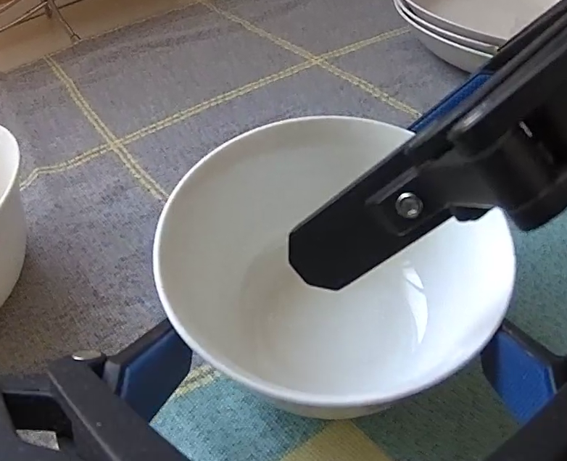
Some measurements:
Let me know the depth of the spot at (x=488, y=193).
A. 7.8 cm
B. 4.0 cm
A. 7.8 cm
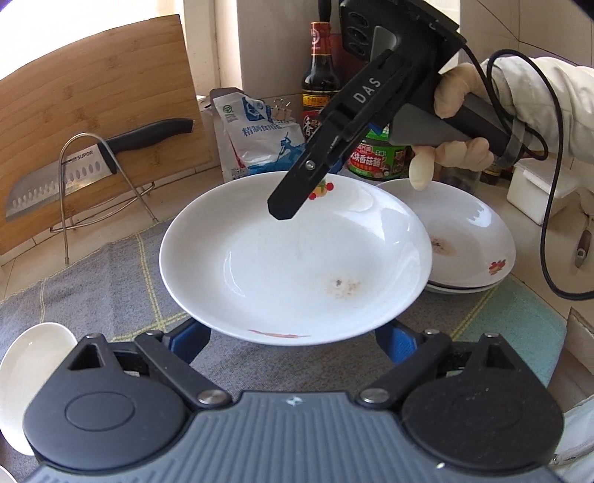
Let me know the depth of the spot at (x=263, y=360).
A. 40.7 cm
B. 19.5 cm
B. 19.5 cm
